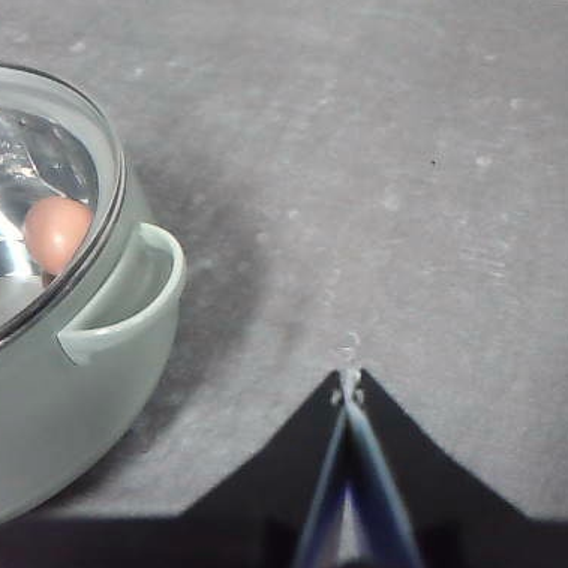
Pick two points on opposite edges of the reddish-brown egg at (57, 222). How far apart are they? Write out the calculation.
Actual size ≈ 4.1 cm
Edges: (37, 263), (69, 200)
Size in pixels = √((69 - 37)² + (263 - 200)²) = 71 px
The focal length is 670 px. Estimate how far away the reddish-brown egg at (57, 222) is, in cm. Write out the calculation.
Depth = focal length × actual size / size in pixels = 670 × 4.1 / 71 = 38.7 cm
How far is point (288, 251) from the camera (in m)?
0.483
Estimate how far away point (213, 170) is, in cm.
54.1
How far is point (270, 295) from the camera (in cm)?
45.7
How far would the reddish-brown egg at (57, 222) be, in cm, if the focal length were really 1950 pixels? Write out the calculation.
Depth = focal length × actual size / size in pixels = 1950 × 4.1 / 71 = 112.6 cm
